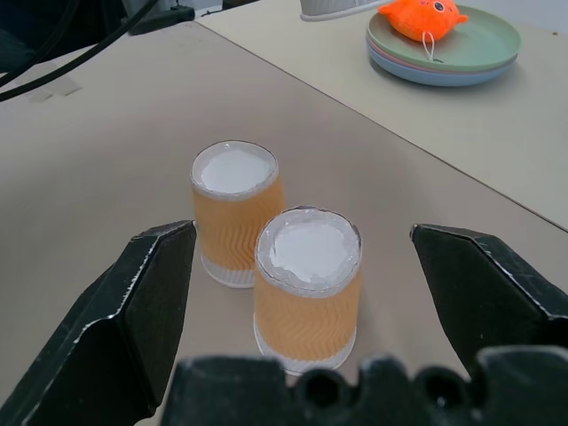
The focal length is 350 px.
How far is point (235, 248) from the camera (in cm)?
22.0
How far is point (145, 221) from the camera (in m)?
0.292
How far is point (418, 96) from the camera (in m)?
0.422
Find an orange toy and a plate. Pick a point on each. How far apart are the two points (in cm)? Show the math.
Orange toy: at (420, 17), depth ≈ 44.7 cm
Plate: at (449, 51), depth ≈ 45.7 cm
Offset in the image plane ≈ 5.8 cm
Depth offset = 45.7 − 44.7 = 1.0 cm
Total distance = √(offset in the image plane² + depth offset²) = √(5.8² + 1.0²) = 5.9 cm
